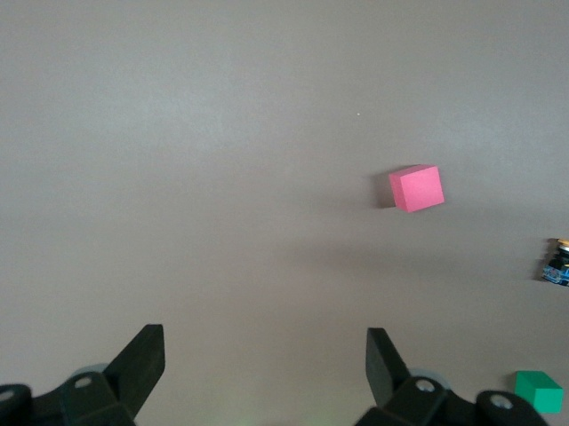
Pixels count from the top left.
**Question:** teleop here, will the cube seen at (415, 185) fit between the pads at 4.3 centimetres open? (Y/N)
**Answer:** N

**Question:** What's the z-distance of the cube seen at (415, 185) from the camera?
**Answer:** 0.531 metres

